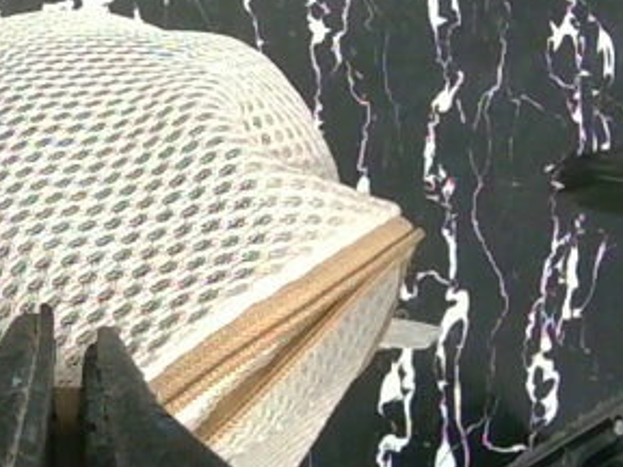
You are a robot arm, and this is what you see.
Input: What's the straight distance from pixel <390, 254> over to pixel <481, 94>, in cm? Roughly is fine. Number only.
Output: 27
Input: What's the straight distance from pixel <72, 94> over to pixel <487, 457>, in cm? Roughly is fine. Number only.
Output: 36
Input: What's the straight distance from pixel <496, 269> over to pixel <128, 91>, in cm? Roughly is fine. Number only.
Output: 30
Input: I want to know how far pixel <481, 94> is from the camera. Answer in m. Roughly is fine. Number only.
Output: 0.44
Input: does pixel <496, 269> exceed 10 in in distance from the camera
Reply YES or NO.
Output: YES
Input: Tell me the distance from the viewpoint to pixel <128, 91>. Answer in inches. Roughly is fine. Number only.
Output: 8
